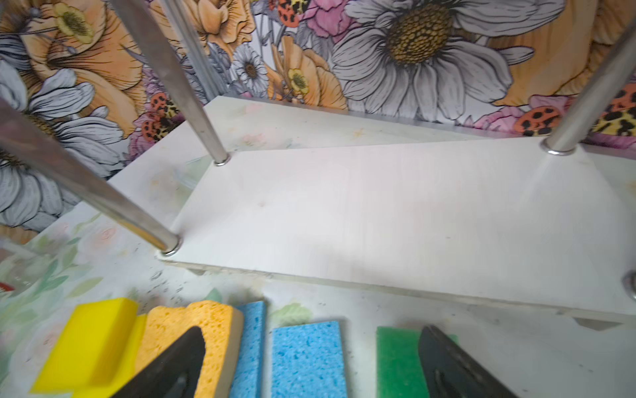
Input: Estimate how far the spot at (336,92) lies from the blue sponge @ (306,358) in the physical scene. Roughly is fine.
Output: 51 centimeters
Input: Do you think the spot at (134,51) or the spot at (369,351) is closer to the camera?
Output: The spot at (369,351)
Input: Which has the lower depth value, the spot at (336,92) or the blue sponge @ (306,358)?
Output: The blue sponge @ (306,358)
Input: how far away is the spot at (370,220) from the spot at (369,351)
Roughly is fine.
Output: 13 centimeters
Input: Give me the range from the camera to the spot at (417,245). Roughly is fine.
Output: 22 centimeters
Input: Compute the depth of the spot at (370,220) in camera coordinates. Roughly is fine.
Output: 25 centimeters
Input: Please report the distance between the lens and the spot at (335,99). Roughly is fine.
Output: 55 centimeters
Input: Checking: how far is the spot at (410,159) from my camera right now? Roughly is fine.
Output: 29 centimeters
